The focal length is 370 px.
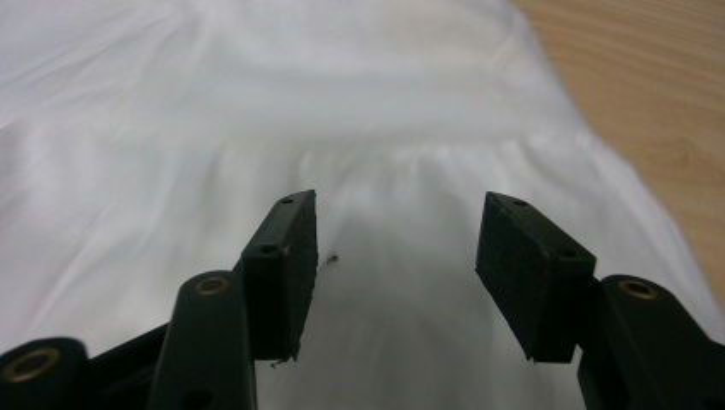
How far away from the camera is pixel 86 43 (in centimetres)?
17.6

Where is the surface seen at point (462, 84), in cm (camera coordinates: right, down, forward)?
(5.0, -6.0, 18.3)

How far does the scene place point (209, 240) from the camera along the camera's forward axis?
0.138 meters

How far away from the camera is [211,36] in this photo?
18.4 centimetres

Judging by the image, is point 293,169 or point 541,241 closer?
point 541,241

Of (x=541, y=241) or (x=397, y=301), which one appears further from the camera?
(x=397, y=301)

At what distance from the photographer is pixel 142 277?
13.1 cm

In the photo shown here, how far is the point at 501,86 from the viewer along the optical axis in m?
0.185

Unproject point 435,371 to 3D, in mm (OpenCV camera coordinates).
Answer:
(23, 52, 115)

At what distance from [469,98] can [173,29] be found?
151 millimetres

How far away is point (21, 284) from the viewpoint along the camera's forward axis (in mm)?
126

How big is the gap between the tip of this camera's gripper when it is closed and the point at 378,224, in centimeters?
3.4

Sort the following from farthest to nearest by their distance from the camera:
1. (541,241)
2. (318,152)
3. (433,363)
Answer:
(318,152)
(433,363)
(541,241)

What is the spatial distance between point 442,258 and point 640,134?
12.6 cm

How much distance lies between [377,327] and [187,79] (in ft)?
0.457

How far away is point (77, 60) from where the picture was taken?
171 millimetres

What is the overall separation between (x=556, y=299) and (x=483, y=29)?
0.176 metres

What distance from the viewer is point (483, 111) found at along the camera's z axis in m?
0.177

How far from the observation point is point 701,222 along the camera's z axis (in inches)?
6.21

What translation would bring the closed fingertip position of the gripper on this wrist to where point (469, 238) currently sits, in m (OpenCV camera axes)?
(0.032, 0.004, 0.028)

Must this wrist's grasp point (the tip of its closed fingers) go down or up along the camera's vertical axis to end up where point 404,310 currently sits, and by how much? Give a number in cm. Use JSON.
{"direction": "down", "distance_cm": 2.9}

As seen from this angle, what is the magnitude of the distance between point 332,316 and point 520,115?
13.1 cm

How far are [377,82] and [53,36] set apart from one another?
0.513ft

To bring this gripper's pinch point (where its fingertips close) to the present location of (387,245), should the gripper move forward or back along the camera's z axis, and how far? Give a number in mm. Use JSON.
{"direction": "forward", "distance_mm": 31}

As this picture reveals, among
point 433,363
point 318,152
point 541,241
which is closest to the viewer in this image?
point 541,241

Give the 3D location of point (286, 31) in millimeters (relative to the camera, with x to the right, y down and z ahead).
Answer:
(-38, -90, 190)

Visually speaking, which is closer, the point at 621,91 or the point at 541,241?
the point at 541,241
